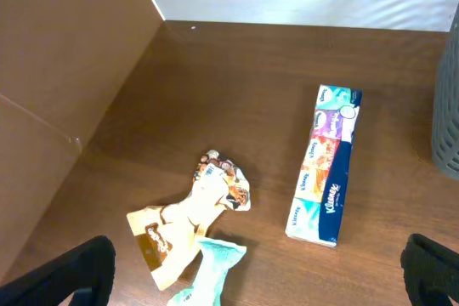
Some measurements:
Query: If a curtain were drawn across the photo starting from the left edge, would the long tissue pack be hidden before the centre is?
Result: no
Query: If the teal packet seen at (223, 253) and the long tissue pack traded places, would the teal packet seen at (223, 253) end up to the right or left of the long tissue pack?
Result: right
